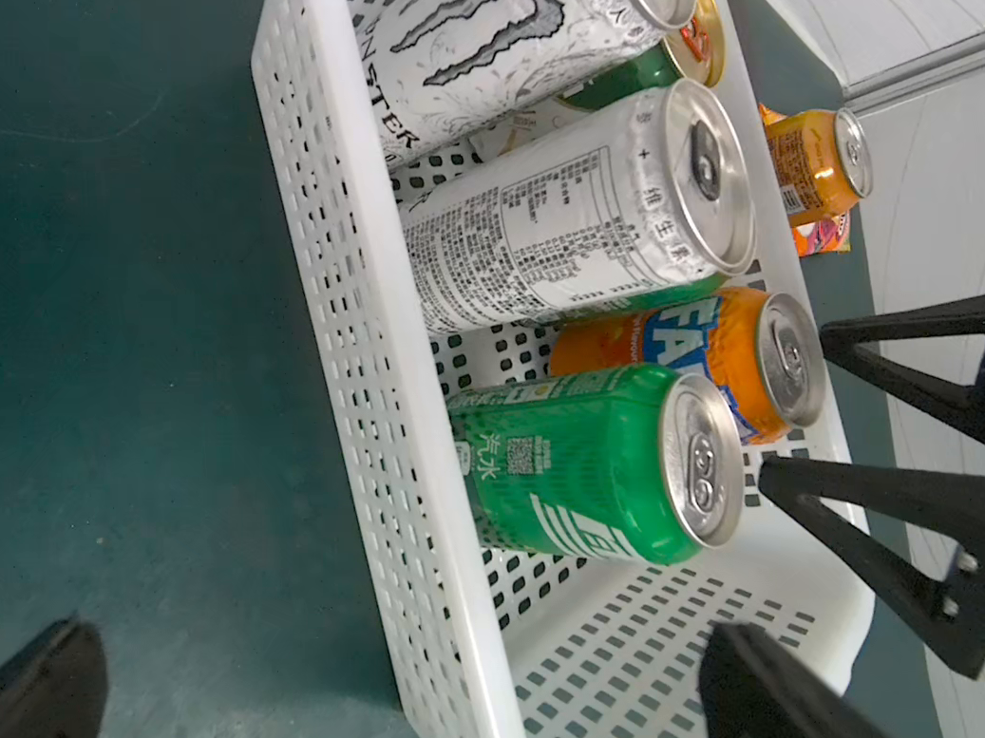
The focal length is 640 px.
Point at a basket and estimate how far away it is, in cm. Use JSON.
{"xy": [543, 652], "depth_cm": 29.1}
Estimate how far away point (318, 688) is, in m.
0.238
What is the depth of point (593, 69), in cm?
19.8
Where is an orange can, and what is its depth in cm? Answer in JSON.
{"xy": [816, 141], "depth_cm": 37.6}
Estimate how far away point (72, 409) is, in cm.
20.4
